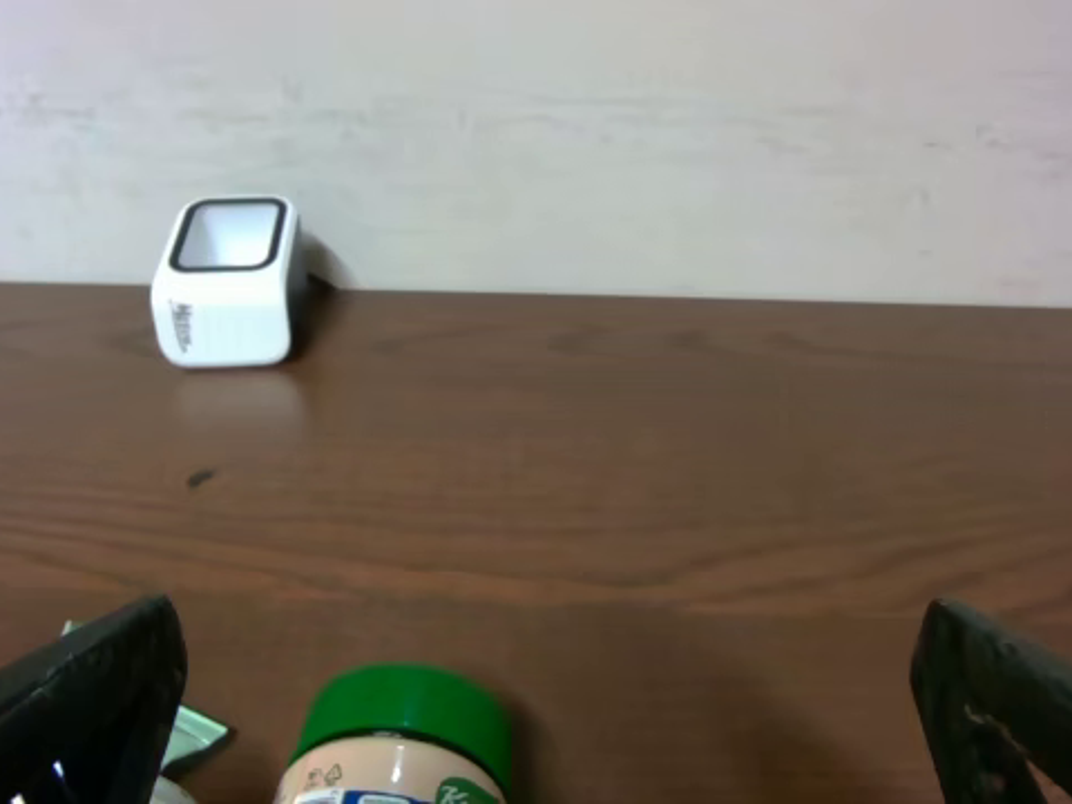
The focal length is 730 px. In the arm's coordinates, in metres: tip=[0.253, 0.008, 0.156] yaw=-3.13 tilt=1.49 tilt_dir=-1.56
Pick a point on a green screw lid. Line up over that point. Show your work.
Green screw lid: pixel (409, 700)
Where the gripper would land: below the image
Gap right in the image ≈ -0.040 m
Gap up in the image ≈ 0.071 m
Image right, in the arm's axes = (cos(yaw), sin(yaw)) = (cos(-3.13), sin(-3.13)) = (-1.000, -0.012)
Image up, in the arm's axes = (-sin(yaw), cos(yaw)) = (0.012, -1.000)
Move = gap right · image right + gap up · image up = -0.040 · (-1.000, -0.012) + 0.071 · (0.012, -1.000) = (0.041, -0.071) m
Goal = tip + move = (0.253, 0.008) + (0.041, -0.071) = (0.294, -0.063) m
Distance to move = √(0.041² + (-0.071)²) = 0.082 m
Lined up to begin with (within 0.02 m)? 0.082 ≥ 0.02, so no
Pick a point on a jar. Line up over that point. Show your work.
Jar: pixel (405, 744)
Where the gripper would land: below the image
Gap right in the image ≈ -0.039 m
Gap up in the image ≈ 0.057 m
Image right, in the arm's axes = (cos(yaw), sin(yaw)) = (cos(-3.13), sin(-3.13)) = (-1.000, -0.012)
Image up, in the arm's axes = (-sin(yaw), cos(yaw)) = (0.012, -1.000)
Move = gap right · image right + gap up · image up = -0.039 · (-1.000, -0.012) + 0.057 · (0.012, -1.000) = (0.040, -0.057) m
Goal = tip + move = (0.253, 0.008) + (0.040, -0.057) = (0.293, -0.049) m
Distance to move = √(0.040² + (-0.057)²) = 0.070 m
Lined up to begin with (within 0.02 m)? 0.070 ≥ 0.02, so no
